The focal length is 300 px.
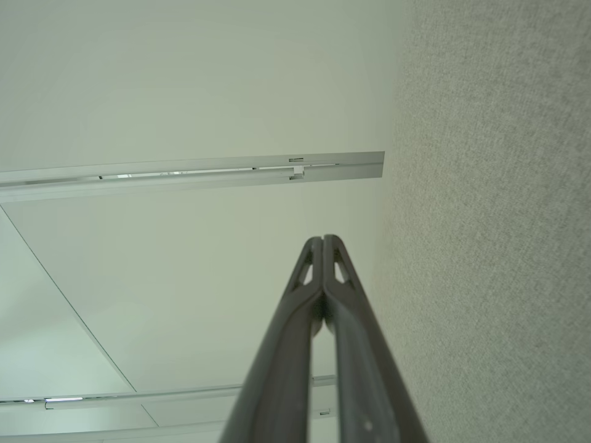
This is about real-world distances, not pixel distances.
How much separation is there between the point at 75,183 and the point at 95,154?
0.08 m

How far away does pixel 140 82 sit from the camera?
2.089ft

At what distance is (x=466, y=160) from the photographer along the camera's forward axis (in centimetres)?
20.0

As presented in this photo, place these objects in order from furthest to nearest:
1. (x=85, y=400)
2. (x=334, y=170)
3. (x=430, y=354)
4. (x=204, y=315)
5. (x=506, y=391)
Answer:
1. (x=85, y=400)
2. (x=204, y=315)
3. (x=334, y=170)
4. (x=430, y=354)
5. (x=506, y=391)

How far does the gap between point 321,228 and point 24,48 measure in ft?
2.45

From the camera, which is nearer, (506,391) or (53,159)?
(506,391)

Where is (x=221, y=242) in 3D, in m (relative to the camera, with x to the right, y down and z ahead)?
(-0.204, 0.057, 0.863)

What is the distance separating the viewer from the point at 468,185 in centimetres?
19.9

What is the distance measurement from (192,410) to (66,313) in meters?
0.67

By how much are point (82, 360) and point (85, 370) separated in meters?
0.06

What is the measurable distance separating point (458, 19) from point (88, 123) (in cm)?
74.2

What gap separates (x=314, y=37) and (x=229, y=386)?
1.28m

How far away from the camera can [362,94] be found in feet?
2.16

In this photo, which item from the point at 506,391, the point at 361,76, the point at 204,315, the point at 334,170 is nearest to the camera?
the point at 506,391

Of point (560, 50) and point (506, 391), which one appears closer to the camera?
point (560, 50)

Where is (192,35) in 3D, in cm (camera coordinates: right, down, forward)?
(-19.7, -36.0, 59.3)

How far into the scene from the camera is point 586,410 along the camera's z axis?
0.13 meters

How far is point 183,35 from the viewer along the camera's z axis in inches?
23.39

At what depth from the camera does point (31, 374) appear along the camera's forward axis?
1104 mm

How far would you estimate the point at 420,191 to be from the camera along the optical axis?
0.908ft

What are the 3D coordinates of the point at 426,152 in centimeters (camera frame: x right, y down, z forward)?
(11.5, -6.0, 25.9)

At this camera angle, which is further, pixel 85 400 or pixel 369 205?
pixel 85 400

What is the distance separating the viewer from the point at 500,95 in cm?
16.5
